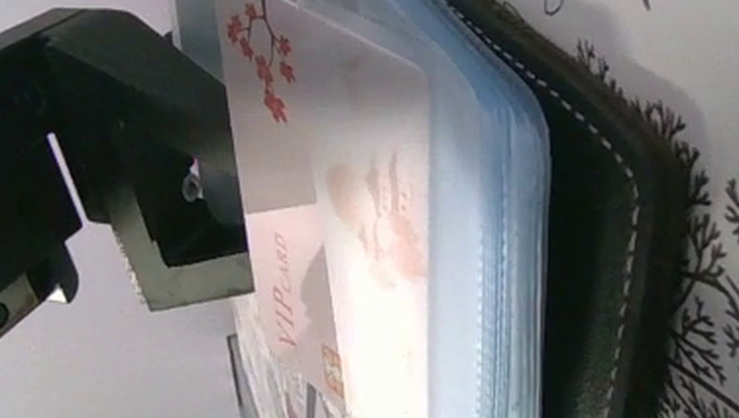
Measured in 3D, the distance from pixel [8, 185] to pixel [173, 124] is 3.9 centimetres.
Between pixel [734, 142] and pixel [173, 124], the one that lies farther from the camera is pixel [173, 124].
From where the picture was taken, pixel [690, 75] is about 7.3 centimetres away.
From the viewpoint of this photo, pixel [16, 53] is 18.0 centimetres away.
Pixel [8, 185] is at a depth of 18.7 centimetres.
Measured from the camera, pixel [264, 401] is 62.5 centimetres away.
